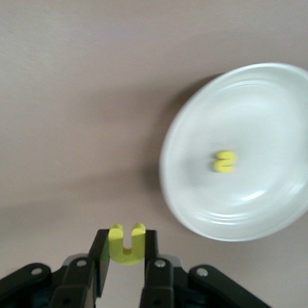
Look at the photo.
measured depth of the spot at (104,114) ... 9.8 in
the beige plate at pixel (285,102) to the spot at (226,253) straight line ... 8.1 in
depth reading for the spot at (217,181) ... 11.5 in
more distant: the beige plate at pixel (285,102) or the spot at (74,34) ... The beige plate at pixel (285,102)
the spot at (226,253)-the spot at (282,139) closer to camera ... The spot at (282,139)
